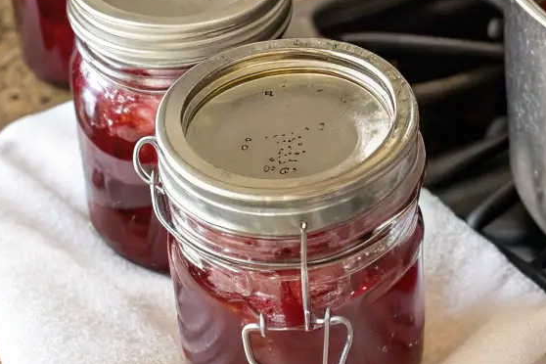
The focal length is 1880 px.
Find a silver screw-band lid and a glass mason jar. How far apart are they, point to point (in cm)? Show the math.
Silver screw-band lid: pixel (288, 138), depth ≈ 64.7 cm
Glass mason jar: pixel (294, 232), depth ≈ 61.4 cm
Difference in the image plane ≈ 2.9 cm
Depth difference = 64.7 - 61.4 = 3.3 cm
Distance = sqrt(difference in the image plane^2 + depth difference^2) = sqrt(2.9^2 + 3.3^2) = 4.4 cm
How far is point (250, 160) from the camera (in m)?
0.638
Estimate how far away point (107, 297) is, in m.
0.716
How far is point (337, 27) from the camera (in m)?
0.894
